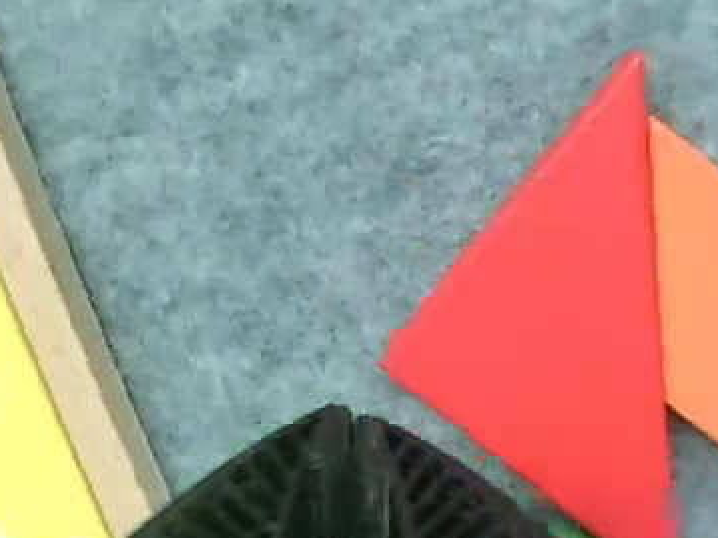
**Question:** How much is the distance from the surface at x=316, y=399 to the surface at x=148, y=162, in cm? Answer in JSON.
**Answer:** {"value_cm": 5.4}

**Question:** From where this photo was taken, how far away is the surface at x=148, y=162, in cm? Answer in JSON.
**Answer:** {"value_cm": 16.7}

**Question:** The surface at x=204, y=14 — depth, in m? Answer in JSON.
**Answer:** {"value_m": 0.158}

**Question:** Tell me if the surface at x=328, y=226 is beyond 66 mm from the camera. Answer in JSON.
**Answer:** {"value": true}

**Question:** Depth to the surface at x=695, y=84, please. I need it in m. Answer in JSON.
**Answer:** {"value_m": 0.146}

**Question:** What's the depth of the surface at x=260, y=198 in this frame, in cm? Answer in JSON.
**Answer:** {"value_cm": 16.4}

